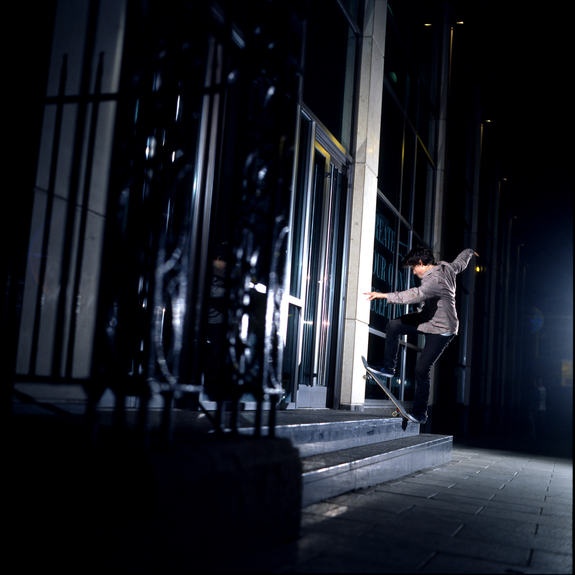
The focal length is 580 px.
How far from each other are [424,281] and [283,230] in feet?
13.9

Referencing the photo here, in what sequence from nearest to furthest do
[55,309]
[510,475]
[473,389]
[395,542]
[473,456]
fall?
[395,542], [55,309], [510,475], [473,456], [473,389]

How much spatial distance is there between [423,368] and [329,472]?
3.45 metres

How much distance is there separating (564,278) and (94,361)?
37112 mm

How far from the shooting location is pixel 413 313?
7078 millimetres

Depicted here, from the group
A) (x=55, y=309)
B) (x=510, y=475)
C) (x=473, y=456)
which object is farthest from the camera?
(x=473, y=456)

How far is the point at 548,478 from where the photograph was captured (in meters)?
6.82

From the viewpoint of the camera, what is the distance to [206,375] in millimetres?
6203

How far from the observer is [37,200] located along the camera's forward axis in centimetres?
358

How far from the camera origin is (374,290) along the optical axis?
973 centimetres

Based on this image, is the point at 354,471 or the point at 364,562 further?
the point at 354,471

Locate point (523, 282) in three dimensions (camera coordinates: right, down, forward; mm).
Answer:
(13705, -311, 33438)

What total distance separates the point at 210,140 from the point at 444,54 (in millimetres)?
11496

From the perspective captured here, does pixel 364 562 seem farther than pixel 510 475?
No

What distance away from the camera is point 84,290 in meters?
3.86

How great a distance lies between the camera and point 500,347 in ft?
83.1

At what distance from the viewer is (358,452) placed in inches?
189

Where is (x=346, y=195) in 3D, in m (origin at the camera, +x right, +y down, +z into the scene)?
(0.87, -1.35, 8.50)

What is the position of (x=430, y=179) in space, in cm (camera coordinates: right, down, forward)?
(350, -264, 1409)

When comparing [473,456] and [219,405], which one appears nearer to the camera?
[219,405]

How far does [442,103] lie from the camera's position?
1441 cm

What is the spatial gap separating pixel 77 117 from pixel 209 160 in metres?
1.44

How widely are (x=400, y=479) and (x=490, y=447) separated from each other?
7.43 m
